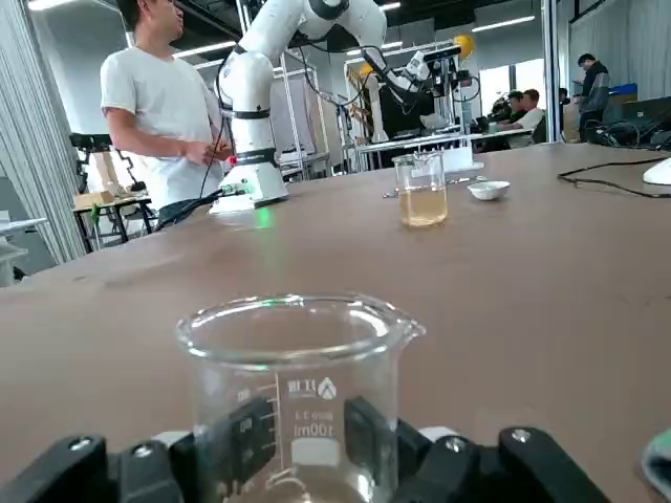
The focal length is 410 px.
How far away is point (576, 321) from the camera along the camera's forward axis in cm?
26.4

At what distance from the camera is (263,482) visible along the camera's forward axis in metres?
0.099

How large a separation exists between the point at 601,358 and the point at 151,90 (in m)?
1.734

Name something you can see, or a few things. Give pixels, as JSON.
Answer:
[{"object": "beaker", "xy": [299, 367]}]

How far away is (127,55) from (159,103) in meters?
0.197

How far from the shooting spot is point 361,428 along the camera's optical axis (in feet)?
0.329

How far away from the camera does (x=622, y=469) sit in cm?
15.3

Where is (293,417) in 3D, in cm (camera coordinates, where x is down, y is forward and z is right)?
(3.9, 9.6, -1.0)

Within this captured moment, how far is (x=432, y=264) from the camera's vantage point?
422 mm

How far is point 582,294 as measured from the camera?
0.981 feet

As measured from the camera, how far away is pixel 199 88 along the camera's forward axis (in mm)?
1754

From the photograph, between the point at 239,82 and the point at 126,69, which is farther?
the point at 126,69

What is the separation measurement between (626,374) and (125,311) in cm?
43.5

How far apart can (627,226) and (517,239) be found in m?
0.113

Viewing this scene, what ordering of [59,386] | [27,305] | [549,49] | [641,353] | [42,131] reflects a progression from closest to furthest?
[641,353] → [59,386] → [27,305] → [549,49] → [42,131]

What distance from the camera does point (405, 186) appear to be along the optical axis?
59.5 centimetres

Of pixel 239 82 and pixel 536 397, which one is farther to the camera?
pixel 239 82

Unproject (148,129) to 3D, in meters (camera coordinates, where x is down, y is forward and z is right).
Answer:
(-0.483, 1.572, -0.734)
